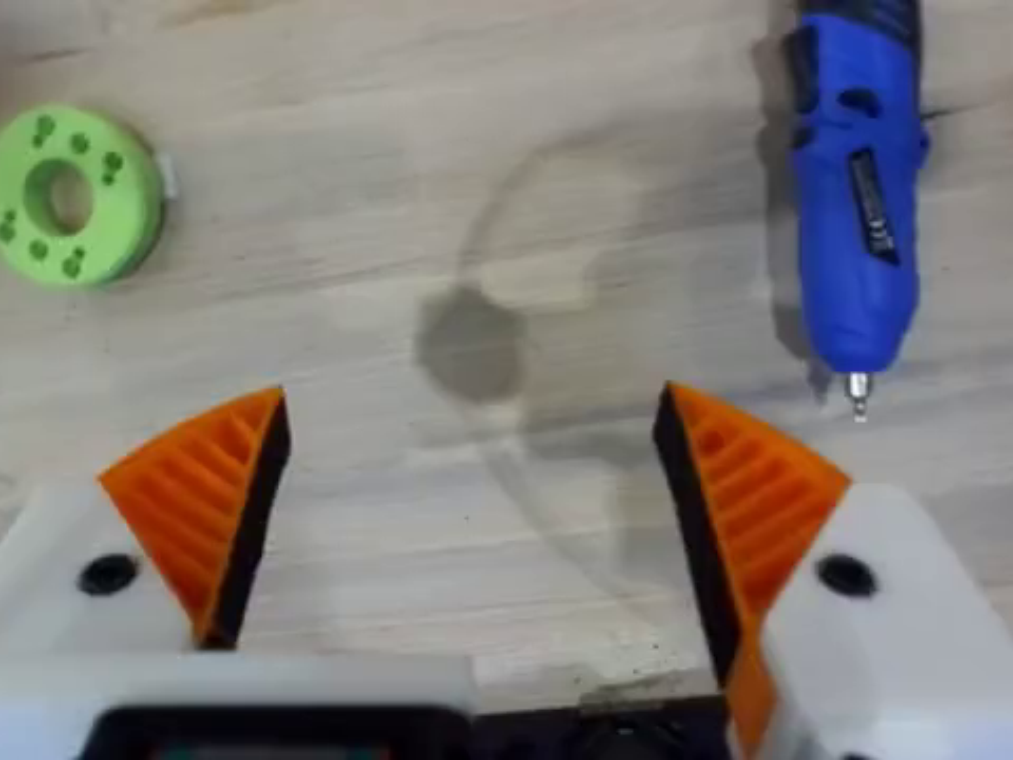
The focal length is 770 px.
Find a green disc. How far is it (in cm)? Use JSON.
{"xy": [60, 148], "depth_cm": 37.7}
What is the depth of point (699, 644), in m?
0.406
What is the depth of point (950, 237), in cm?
35.9
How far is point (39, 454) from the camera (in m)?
0.429
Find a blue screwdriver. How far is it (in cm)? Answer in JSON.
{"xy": [853, 45], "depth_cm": 31.6}
